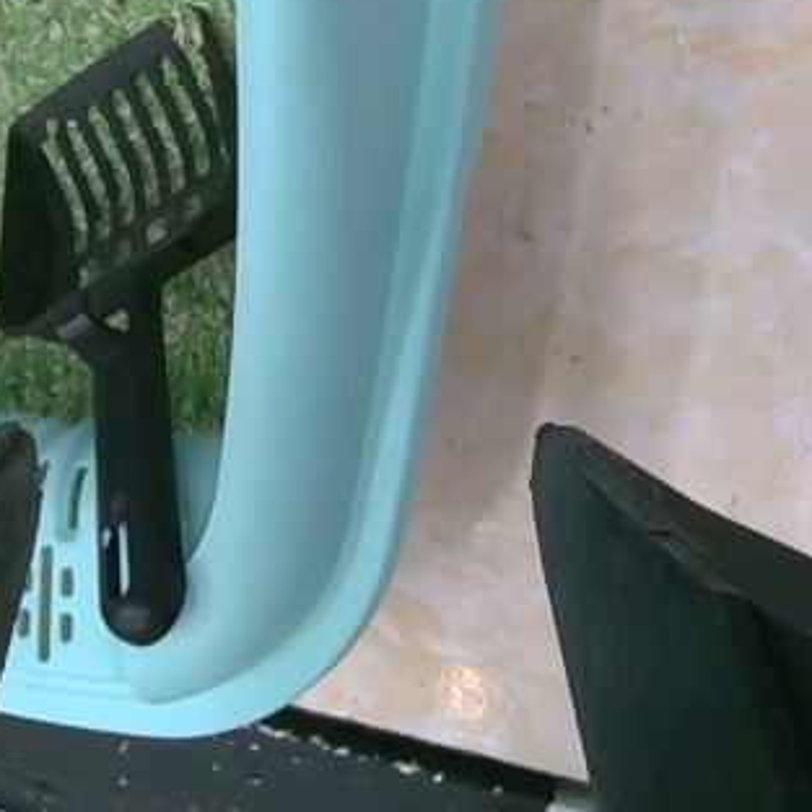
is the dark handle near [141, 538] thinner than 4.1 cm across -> yes
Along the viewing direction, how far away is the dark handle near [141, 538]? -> 9.9 in
